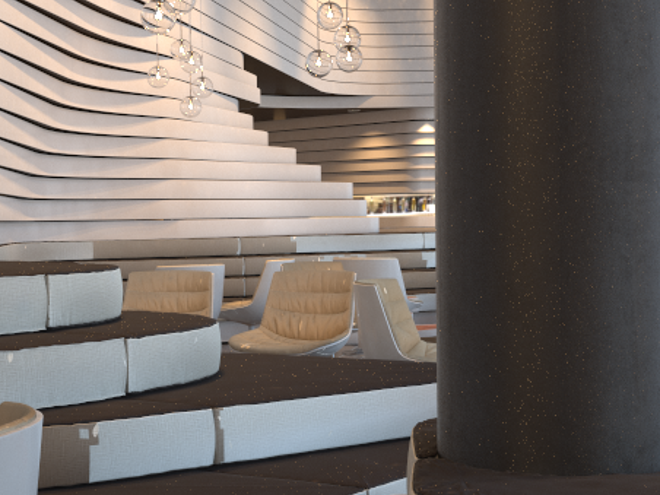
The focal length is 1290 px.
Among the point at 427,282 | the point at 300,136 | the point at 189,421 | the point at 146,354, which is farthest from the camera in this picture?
the point at 300,136

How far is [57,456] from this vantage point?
3236 millimetres

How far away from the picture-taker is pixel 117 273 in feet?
13.8

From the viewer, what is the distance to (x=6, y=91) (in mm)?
8324

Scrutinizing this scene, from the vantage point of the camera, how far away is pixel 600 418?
5.70 ft

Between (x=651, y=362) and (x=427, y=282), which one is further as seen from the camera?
(x=427, y=282)

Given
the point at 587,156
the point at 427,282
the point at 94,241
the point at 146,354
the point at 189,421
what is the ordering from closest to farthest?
1. the point at 587,156
2. the point at 189,421
3. the point at 146,354
4. the point at 94,241
5. the point at 427,282

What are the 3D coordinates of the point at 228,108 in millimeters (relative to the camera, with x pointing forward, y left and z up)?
(13195, 1044, 1420)

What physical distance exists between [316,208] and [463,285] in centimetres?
1099

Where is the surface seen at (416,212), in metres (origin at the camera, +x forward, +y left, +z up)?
(20.49, -1.37, 0.55)

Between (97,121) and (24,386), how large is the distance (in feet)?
24.7

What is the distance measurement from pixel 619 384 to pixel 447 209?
34cm

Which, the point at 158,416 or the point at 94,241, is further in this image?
the point at 94,241

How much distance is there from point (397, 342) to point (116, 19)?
545 cm

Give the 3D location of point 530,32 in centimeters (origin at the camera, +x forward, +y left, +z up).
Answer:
(174, -27, 29)

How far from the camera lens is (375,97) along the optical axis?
19219 millimetres

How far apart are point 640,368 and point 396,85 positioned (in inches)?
696

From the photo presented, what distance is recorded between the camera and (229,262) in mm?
11589

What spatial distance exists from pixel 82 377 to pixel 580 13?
7.12 ft

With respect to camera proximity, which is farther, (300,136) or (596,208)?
(300,136)

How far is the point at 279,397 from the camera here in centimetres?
368

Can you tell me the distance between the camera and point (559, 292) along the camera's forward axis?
1.74 meters

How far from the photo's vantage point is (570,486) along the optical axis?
5.43 feet
